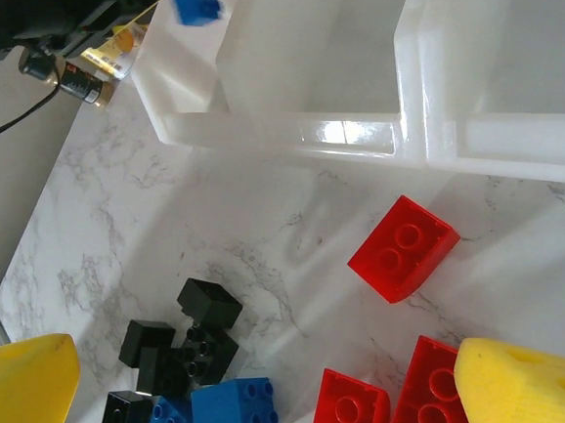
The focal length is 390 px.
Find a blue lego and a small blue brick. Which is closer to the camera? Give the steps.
Blue lego: pixel (233, 409), depth ≈ 21.6 cm
Small blue brick: pixel (172, 419), depth ≈ 25.3 cm
Comparison: 21.6 < 25.3
Closer to the camera: blue lego
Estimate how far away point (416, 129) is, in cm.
18.4
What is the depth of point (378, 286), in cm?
19.5
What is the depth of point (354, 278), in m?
0.229
